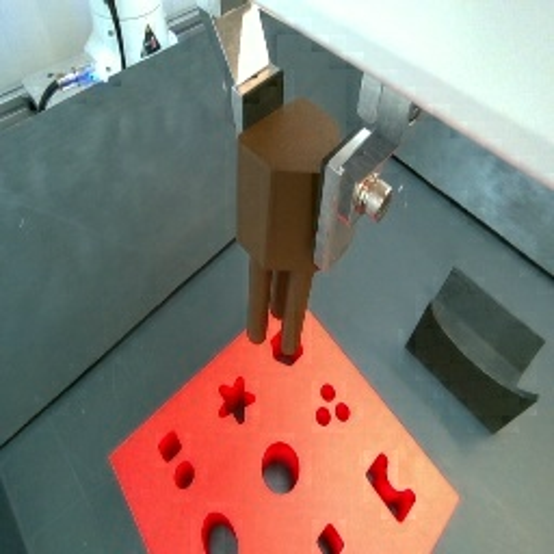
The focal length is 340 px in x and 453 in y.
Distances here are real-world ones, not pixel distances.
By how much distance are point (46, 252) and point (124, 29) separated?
1.075 feet

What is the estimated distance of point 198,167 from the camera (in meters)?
0.450

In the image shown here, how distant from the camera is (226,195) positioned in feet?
1.563

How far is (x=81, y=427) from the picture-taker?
364mm

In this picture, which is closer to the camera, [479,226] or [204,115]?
[204,115]

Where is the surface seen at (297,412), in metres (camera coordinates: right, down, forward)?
(0.026, 0.097, 0.331)

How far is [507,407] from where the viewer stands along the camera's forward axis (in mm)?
347

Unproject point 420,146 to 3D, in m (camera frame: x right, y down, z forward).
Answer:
(0.261, -0.174, 0.584)

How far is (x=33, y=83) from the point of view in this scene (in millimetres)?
652

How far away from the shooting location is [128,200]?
0.405 metres

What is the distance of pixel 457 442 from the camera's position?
372 mm

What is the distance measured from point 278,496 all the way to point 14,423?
28.3cm

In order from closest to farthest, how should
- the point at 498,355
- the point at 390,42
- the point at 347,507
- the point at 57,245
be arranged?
the point at 390,42 < the point at 347,507 < the point at 57,245 < the point at 498,355

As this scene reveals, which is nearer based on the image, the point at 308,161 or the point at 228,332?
the point at 308,161

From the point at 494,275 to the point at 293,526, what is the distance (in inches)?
15.58

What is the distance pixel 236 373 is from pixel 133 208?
199 mm

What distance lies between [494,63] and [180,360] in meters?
0.387

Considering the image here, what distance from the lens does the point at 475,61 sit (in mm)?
64

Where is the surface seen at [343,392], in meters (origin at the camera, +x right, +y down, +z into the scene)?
(0.073, 0.086, 0.342)

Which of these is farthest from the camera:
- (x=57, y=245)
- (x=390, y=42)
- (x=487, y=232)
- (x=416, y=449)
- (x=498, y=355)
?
(x=487, y=232)

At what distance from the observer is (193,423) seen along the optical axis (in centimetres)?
32.2

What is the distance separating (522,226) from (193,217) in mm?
470

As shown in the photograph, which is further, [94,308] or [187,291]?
[187,291]
